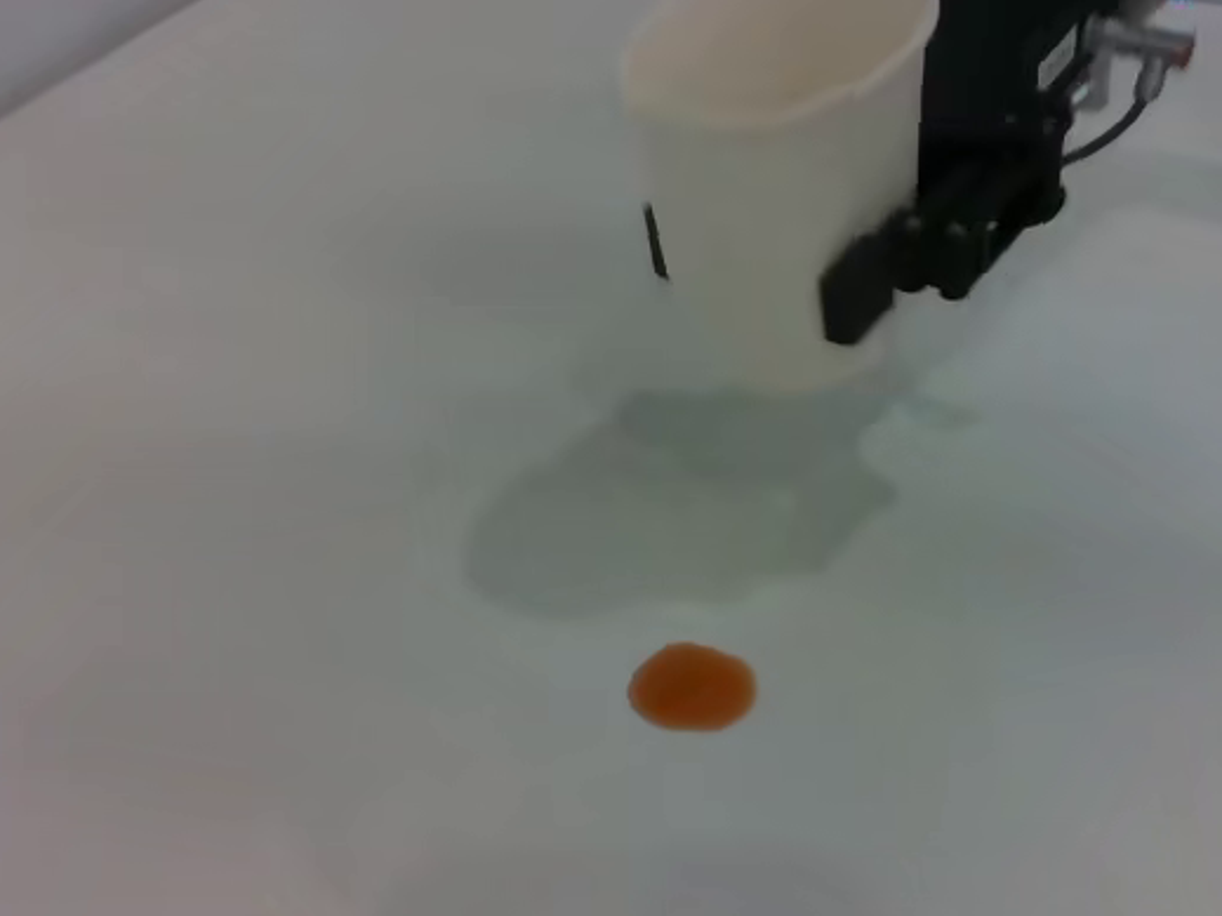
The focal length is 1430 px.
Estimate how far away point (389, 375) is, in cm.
45.9
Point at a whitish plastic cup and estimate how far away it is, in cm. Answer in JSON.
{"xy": [822, 137], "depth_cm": 30.4}
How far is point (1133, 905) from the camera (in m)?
0.314
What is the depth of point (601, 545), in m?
0.399
